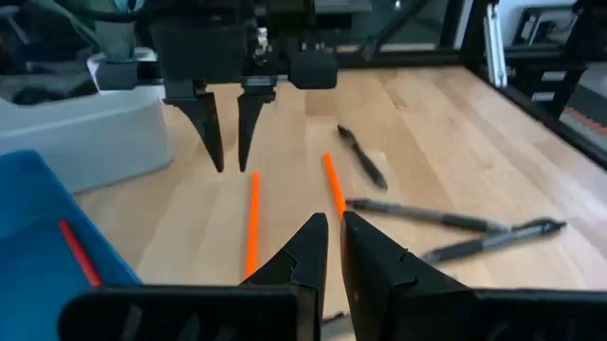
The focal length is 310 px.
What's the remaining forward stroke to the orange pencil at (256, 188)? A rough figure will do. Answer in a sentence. Only counting the approach direction, the orange pencil at (256, 188) is forward of the fingertip plane by 20cm.
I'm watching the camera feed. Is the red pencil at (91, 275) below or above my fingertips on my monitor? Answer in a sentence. In the photo, the red pencil at (91, 275) is below the fingertips.
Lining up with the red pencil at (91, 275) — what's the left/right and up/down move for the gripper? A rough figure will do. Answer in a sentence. To center the red pencil at (91, 275) on the tool axis, the gripper moves 17cm left and 10cm down.
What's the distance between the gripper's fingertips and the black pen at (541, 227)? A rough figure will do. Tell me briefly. The black pen at (541, 227) lies roughly 24cm from the fingertips.
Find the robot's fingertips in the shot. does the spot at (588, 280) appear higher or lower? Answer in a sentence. In the shot, the spot at (588, 280) appears lower than the robot's fingertips.
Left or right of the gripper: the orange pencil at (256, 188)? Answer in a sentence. To bring the tool in line with the orange pencil at (256, 188), nudge it left.
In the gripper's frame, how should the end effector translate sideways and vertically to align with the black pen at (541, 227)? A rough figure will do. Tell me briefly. It's 19cm right and 8cm down in the gripper's frame.
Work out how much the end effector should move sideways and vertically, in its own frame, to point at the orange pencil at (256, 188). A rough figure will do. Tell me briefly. Go 6cm left and 7cm down.
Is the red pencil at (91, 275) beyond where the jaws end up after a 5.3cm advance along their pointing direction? yes
